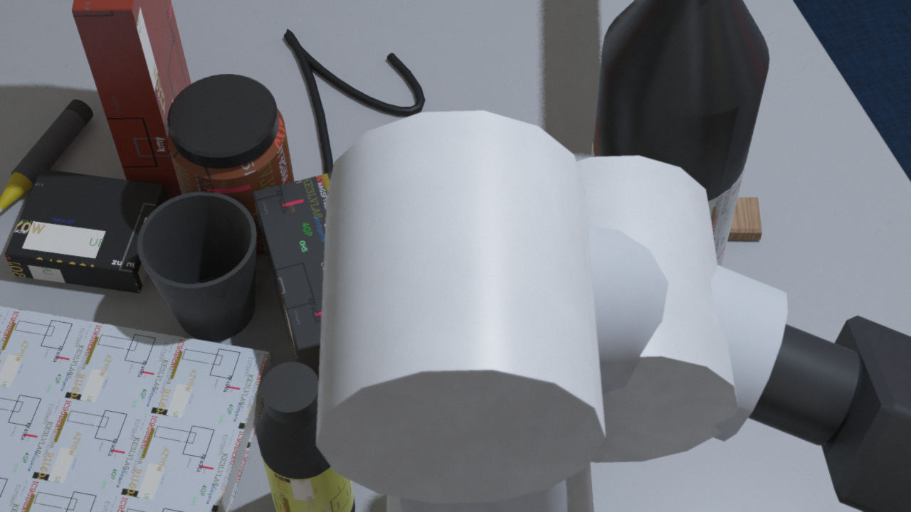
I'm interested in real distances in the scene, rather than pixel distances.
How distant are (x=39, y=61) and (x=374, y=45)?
0.822ft

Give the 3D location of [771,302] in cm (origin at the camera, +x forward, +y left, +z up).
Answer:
(67.5, -14.7, -2.2)

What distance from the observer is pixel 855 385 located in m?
0.679

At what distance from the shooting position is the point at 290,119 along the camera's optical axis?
105.0cm

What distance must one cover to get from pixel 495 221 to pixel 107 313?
0.512 m

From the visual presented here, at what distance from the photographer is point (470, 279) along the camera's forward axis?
0.493m

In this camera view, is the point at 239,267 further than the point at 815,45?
No

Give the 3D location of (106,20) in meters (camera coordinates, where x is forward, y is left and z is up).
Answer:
(0.867, 0.208, 0.140)

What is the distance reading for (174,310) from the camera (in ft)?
3.001

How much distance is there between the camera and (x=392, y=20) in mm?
1105

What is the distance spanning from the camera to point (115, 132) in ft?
3.123

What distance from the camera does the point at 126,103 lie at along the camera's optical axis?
3.045 feet

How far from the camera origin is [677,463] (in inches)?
34.97

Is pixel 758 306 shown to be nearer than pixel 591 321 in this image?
No

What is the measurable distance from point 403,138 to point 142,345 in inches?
16.91

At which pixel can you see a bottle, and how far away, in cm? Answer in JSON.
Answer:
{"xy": [295, 445], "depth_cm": 76.7}

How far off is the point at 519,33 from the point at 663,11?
37.6 centimetres

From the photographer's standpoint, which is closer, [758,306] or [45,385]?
[758,306]

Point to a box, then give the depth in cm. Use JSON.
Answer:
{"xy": [83, 230], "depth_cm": 96.2}
